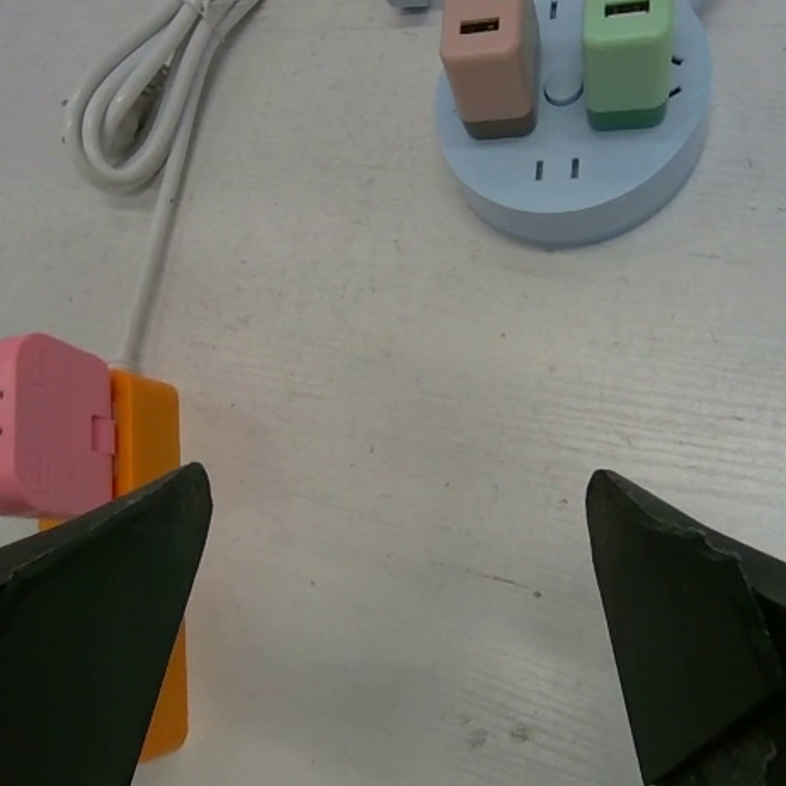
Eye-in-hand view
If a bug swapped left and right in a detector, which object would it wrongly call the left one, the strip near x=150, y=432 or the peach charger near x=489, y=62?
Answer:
The peach charger.
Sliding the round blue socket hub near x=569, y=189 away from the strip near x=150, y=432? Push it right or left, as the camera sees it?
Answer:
Right.
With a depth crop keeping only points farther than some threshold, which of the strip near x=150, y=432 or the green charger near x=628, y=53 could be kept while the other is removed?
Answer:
The strip.
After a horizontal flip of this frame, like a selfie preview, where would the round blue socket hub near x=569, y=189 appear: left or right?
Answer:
Left.
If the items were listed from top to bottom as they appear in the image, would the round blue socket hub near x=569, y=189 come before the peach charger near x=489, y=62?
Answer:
No.
